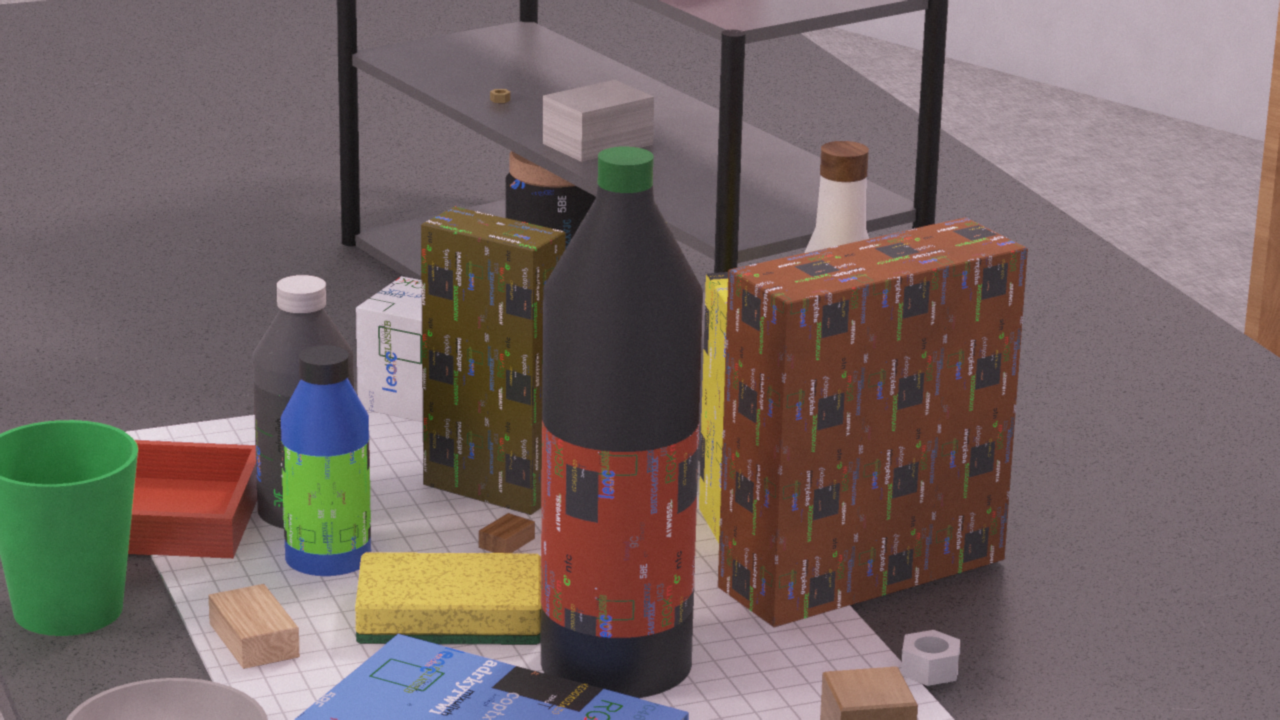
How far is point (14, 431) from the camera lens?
181.1 cm

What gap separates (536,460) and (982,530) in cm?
28.5

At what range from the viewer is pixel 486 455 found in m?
1.95

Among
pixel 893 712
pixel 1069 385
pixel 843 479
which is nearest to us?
pixel 893 712

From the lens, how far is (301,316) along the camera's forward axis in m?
1.88

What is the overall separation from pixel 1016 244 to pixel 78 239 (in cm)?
86.7

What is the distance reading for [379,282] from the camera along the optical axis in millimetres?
2315

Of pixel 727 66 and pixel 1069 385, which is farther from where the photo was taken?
pixel 1069 385

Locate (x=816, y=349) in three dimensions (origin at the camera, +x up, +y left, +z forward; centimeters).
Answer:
(0.6, -10.1, 175.8)

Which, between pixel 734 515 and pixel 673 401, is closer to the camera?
pixel 673 401

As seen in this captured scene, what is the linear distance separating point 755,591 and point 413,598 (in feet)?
0.67

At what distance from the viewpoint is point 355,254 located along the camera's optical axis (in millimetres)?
2367

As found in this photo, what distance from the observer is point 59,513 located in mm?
1753

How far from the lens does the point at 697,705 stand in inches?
68.13

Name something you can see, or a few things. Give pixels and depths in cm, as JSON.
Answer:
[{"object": "cup", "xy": [66, 523], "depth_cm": 175.7}]

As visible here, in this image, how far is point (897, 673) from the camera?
1.68 meters

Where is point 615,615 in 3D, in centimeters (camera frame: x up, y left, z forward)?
(-14.3, 1.4, 171.3)

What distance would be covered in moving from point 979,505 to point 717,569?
0.17m
